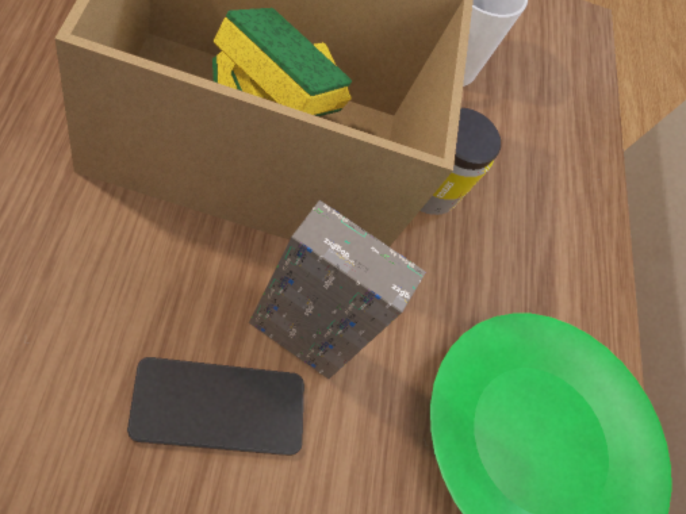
farther from viewpoint the plate at (551,448) vs the sponge at (282,60)	the plate
distance the phone at (217,407) to the sponge at (282,60)	28.8 cm
d(the plate at (551,448), the box at (333,291))	28.7 cm
the box at (333,291) depth estimate	43.0 cm
which farther the phone at (217,407) vs the point at (590,474)	the point at (590,474)
the point at (583,342) z-depth	62.7 cm
the point at (405,35) depth (from camera)	60.8 cm
